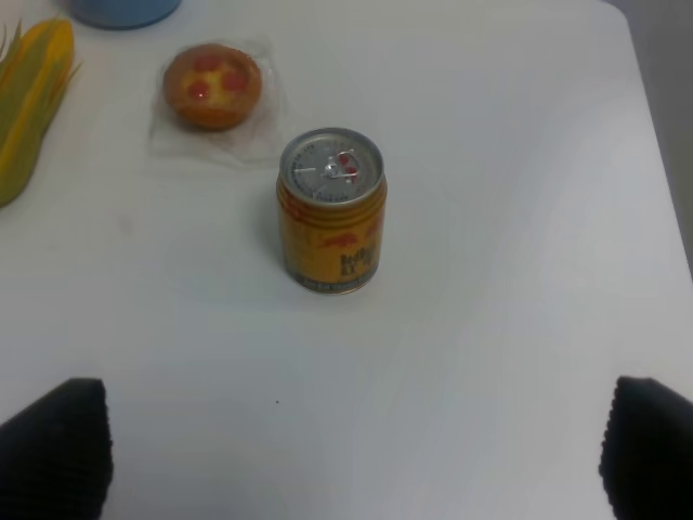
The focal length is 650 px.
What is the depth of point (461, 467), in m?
0.36
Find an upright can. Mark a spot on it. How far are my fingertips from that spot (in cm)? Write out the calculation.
Where the fingertips would meet: pixel (369, 431), depth ≈ 12.0 cm
Upright can: pixel (332, 211), depth ≈ 35.9 cm
Forward = object depth − fingertip depth = 35.9 − 12.0 = 23.9 cm
Right of the fingertips ≈ -1.1 cm
Down from the fingertips ≈ -6.0 cm
Distance = √(forward² + right² + down²) = √(23.9² + (-1.1)² + (-6.0)²) = 24.7 cm
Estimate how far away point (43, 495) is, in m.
0.09
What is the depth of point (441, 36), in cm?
57.9
